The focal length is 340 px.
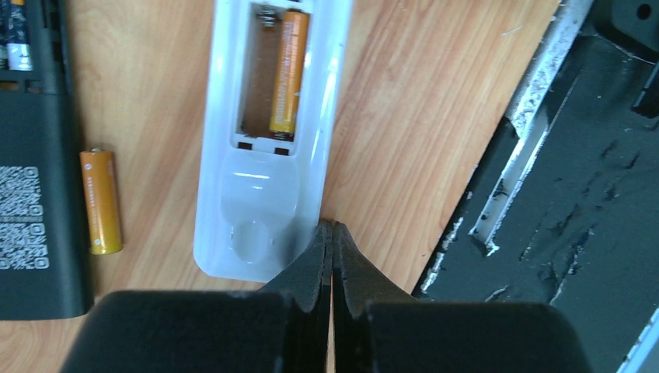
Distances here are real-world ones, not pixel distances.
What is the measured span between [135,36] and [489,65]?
0.147 meters

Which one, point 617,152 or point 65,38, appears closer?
point 65,38

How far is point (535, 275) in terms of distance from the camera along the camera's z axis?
16.2 centimetres

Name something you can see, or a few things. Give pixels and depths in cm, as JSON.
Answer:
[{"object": "white remote", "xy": [233, 194], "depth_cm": 13.8}, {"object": "table", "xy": [404, 116], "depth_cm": 14.6}]

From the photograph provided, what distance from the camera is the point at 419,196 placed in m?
0.153

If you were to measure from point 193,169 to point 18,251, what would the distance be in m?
0.071

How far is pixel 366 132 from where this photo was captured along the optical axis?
0.480 ft

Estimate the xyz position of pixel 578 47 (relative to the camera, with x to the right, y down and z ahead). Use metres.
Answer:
(0.106, -0.062, 0.145)

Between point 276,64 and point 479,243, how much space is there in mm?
121

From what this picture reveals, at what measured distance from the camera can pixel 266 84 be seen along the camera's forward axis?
134 mm

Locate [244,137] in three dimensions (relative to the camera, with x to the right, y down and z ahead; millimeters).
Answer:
(-36, -21, 133)

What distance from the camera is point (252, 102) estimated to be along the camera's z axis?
13.4cm

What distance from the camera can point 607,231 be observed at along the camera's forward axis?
15.8cm

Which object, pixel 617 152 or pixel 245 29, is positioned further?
pixel 617 152

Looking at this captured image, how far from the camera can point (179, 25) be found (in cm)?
13.3

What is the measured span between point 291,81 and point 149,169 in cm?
7.1

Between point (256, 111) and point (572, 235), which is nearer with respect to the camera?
point (256, 111)

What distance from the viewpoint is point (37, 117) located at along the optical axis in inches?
4.79
